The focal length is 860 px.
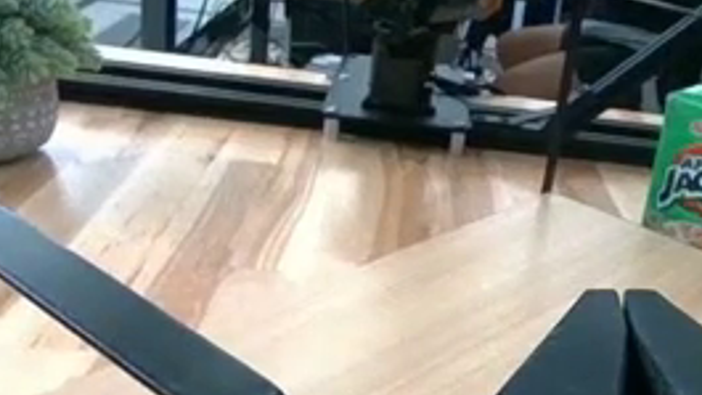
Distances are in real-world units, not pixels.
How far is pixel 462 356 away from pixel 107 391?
13.9 centimetres

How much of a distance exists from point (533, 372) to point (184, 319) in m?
0.42

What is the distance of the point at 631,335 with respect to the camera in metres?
0.09

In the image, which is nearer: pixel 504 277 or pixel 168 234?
pixel 504 277

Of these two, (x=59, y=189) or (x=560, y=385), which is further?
(x=59, y=189)

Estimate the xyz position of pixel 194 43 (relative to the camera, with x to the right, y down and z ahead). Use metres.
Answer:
(-0.354, -0.366, 2.165)

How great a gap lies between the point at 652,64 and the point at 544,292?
0.39 meters

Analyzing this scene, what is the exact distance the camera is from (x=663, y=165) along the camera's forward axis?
0.53m

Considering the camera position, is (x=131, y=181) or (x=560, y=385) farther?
(x=131, y=181)

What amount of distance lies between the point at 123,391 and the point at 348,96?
482mm

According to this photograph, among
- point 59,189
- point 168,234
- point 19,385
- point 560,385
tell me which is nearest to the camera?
point 560,385

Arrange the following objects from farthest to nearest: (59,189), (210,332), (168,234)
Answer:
(59,189), (168,234), (210,332)

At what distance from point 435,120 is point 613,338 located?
68.0cm

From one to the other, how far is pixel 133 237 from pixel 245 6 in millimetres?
1554

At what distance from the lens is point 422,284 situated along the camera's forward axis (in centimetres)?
43.3

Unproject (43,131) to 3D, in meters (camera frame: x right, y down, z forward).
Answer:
(-0.207, -0.047, 0.659)

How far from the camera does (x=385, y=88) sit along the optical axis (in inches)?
30.27

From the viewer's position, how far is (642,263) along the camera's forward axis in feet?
1.53

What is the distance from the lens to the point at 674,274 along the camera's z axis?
45.4 cm

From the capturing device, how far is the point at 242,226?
0.59m

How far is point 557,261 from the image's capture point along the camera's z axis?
18.31 inches

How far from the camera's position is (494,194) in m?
0.67

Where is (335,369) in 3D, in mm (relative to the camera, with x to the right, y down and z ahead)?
(-5, 70, 361)
